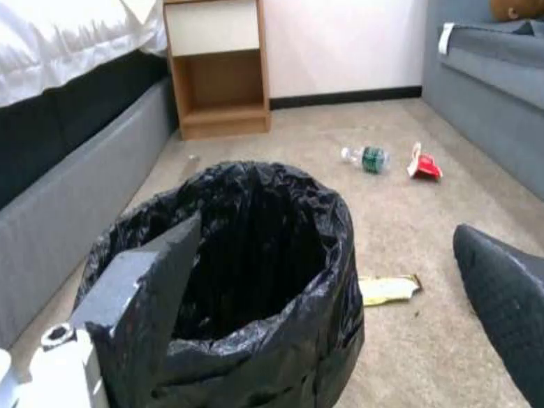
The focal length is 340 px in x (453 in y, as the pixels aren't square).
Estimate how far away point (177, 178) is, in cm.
121.8
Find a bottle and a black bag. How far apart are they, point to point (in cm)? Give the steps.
Bottle: pixel (371, 158), depth ≈ 113.8 cm
Black bag: pixel (267, 341), depth ≈ 24.2 cm
Gap in the image plane ≈ 36.0 cm
Depth gap = 113.8 - 24.2 = 89.6 cm
Straight-line distance = sqrt(gap in the image plane^2 + depth gap^2) = sqrt(36.0^2 + 89.6^2) = 96.6 cm
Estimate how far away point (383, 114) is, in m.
1.672
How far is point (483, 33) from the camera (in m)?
1.176
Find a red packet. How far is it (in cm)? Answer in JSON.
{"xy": [423, 165], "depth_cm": 109.3}
